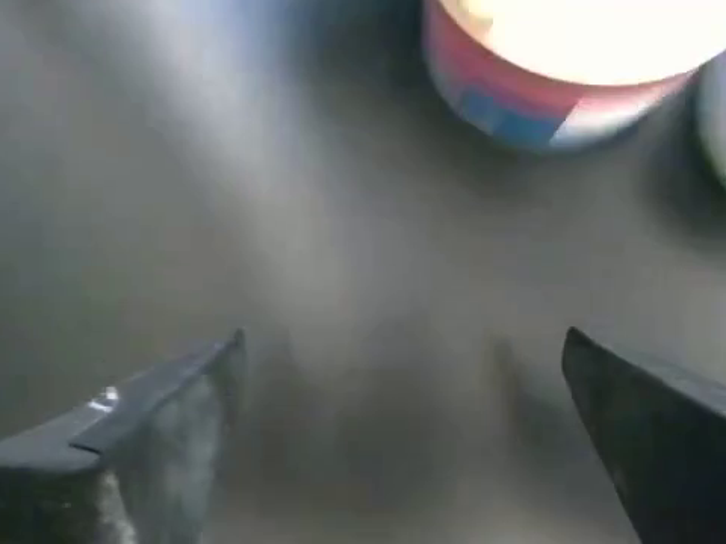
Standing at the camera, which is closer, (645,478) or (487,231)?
(645,478)

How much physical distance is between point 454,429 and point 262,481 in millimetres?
54

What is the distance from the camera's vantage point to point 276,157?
0.153 metres

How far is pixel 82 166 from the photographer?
0.513 feet

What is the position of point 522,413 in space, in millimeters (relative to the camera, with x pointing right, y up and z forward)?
(43, -38, 133)

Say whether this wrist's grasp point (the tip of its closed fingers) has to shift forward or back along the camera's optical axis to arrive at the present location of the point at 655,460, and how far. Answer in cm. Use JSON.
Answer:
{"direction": "back", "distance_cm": 3.1}

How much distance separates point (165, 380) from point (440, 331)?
8.0 cm

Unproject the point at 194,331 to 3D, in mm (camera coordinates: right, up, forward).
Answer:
(-49, -17, 143)

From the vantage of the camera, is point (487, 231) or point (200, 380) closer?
point (200, 380)

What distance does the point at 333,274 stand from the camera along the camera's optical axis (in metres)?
0.145

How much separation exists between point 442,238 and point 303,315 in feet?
0.152

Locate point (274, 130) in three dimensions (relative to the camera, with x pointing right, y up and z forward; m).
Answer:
(-0.028, 0.044, 0.154)

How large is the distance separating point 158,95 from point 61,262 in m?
0.061

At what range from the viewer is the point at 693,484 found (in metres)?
0.071

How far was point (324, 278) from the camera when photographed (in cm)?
14.5

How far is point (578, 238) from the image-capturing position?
0.142 metres

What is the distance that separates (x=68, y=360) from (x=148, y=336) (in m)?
0.025

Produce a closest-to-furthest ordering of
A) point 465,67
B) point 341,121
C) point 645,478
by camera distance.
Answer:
point 645,478
point 465,67
point 341,121

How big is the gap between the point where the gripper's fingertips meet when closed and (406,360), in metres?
0.030

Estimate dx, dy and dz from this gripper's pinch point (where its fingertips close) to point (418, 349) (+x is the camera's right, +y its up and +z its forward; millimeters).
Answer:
(3, -3, 29)

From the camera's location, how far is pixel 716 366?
0.132 meters

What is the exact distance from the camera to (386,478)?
13.2cm

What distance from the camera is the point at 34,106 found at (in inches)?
6.39

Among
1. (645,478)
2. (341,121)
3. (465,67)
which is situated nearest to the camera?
(645,478)

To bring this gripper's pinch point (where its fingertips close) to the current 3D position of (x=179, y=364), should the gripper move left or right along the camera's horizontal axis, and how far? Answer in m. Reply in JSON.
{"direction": "left", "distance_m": 0.044}

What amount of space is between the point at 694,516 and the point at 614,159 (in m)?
0.106

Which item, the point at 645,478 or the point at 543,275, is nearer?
the point at 645,478
